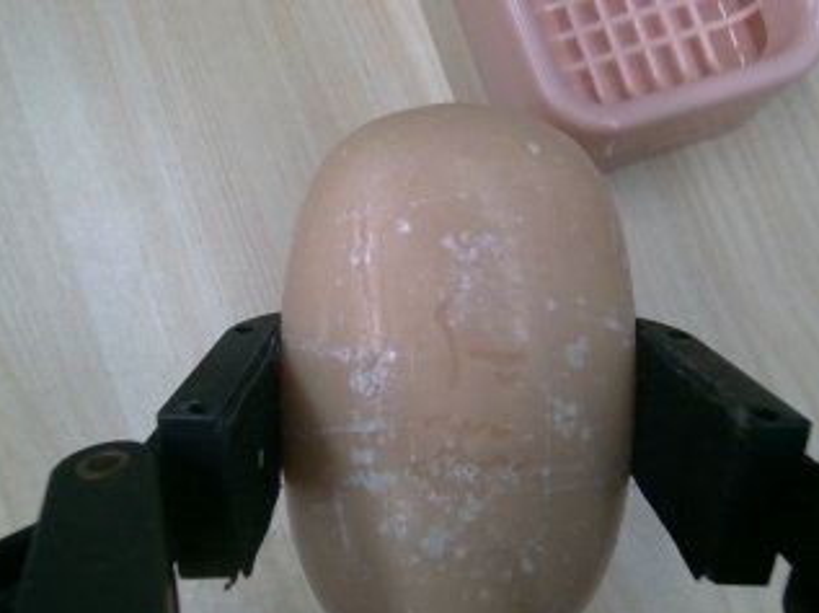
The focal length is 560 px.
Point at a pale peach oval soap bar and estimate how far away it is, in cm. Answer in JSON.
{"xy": [456, 373], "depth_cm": 6.9}
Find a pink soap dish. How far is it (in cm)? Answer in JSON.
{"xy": [647, 73], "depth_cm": 14.9}
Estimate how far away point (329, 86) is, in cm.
17.5
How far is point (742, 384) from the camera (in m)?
0.07
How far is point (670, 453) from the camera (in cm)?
7.6
